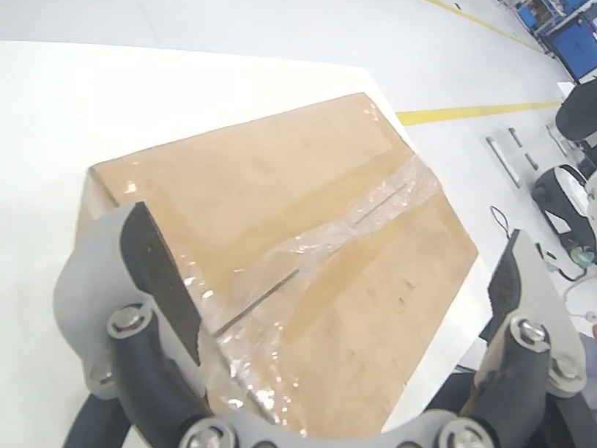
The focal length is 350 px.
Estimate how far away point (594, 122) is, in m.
0.29
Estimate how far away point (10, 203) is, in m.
0.29
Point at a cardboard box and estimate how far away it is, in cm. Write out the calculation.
Position in the image: (331, 307)
Edges: (203, 134), (400, 394)
Apparent size = sqrt((400 - 203)^2 + (394 - 134)^2) = 326 px
Real size: about 23.3 cm
Depth = focal length * real size / apparent size = 350 * 23.3 / 326 = 25.0 cm
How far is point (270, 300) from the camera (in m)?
0.22
